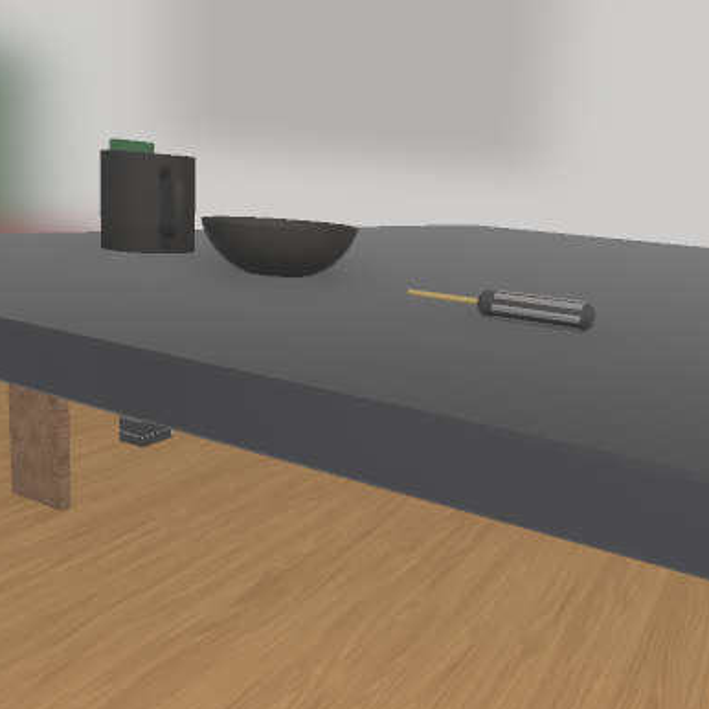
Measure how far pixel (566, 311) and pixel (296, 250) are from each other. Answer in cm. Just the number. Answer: 20
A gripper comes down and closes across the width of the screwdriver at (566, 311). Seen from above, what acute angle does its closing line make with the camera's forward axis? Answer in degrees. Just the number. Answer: 31
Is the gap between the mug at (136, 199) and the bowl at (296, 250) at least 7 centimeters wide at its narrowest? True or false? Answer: False
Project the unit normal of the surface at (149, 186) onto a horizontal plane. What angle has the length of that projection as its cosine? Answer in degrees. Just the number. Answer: 1
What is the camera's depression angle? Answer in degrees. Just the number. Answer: 13
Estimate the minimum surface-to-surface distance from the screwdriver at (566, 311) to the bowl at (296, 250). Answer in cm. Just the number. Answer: 10
